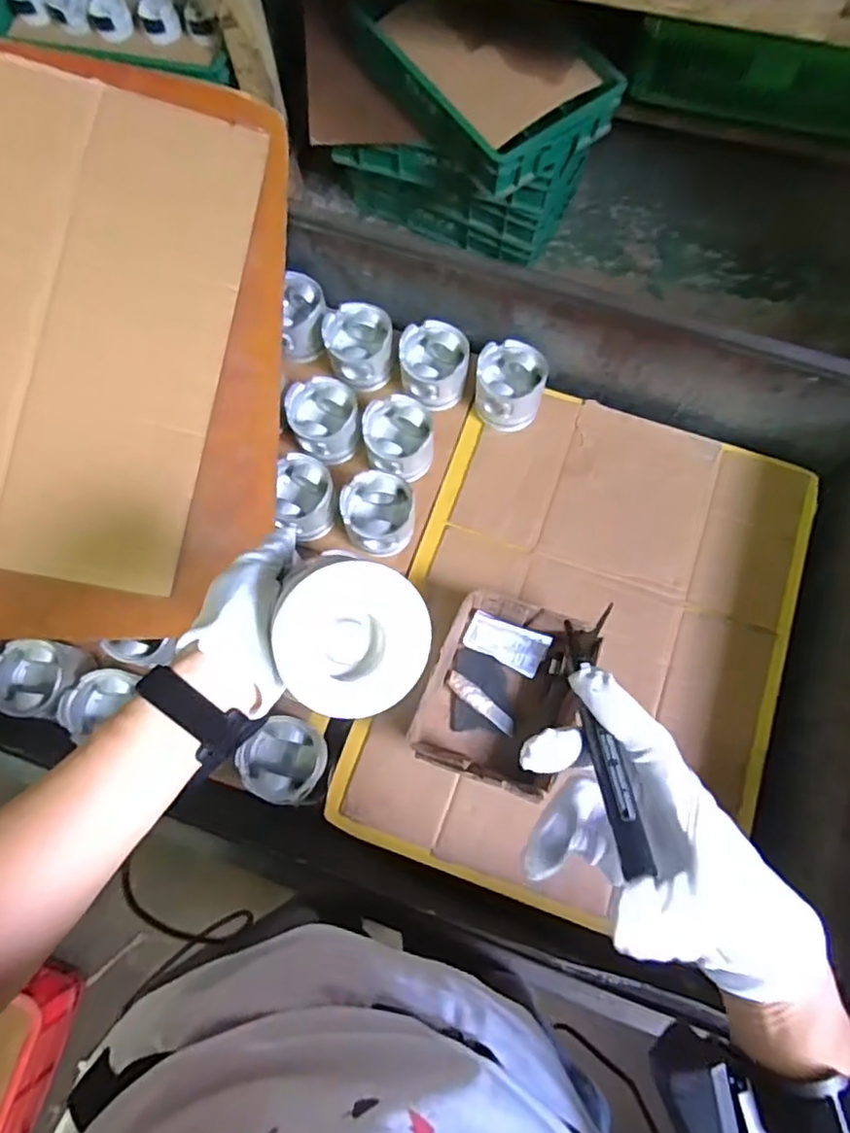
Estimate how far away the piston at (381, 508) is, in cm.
81.9
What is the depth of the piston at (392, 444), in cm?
84.5
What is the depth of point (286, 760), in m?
0.71
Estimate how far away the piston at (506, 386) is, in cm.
87.4
